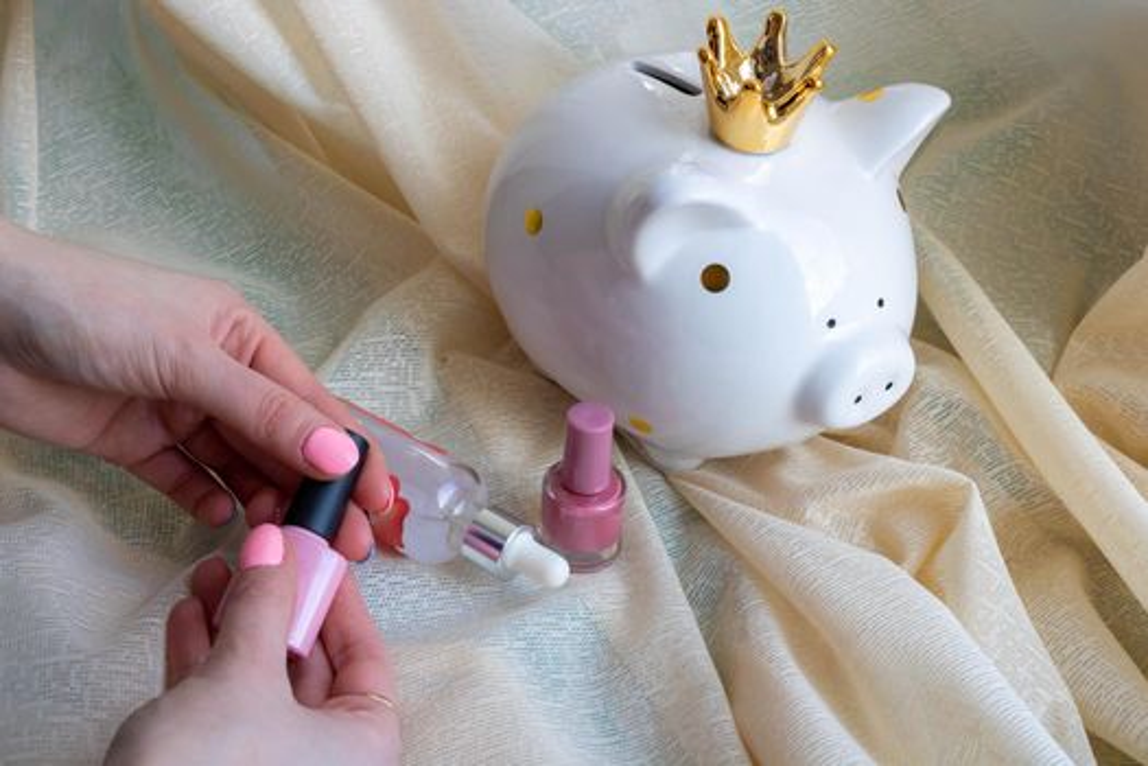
would the white piggy bank be more than 20 cm across no
Confirm or deny: the pink nail polish bottle at column 318, row 550 is wider than 3 cm. no
Before I do anything, I need to know how wide the gold crown is. 4.6 cm
Teleop here, how wide is the clear glass bottle at column 453, row 513 so I can set the jaws? 3.6 cm
So how long's the pink nail polish bottle at column 318, row 550? 7.1 cm
